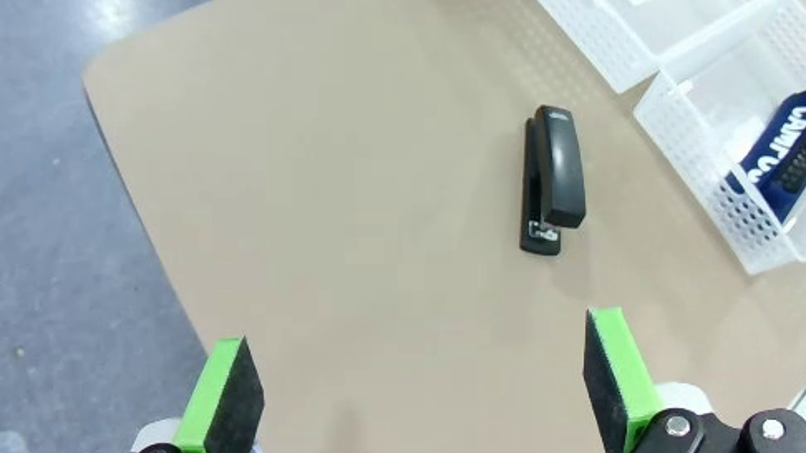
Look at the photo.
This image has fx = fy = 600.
Question: Let me know the length of the black desk stapler seen at 554,181. Use cm. Roughly is fine.
Answer: 12

